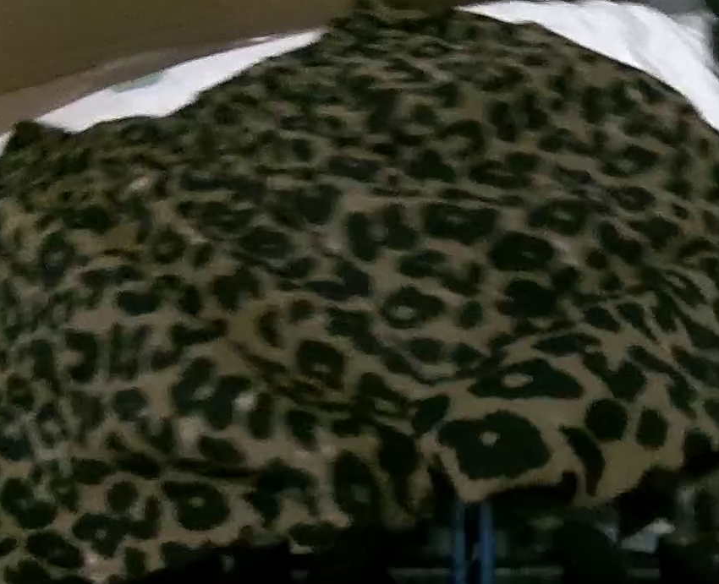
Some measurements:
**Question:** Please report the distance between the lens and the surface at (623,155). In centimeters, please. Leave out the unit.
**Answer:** 31.2

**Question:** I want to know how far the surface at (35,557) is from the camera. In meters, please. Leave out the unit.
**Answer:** 0.225

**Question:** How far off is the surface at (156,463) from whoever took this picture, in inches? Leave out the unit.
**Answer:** 9.1

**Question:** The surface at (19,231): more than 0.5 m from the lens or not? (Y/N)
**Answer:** N

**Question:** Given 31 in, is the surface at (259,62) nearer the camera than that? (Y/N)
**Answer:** Y

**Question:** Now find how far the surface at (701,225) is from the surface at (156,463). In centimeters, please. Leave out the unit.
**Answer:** 28.2

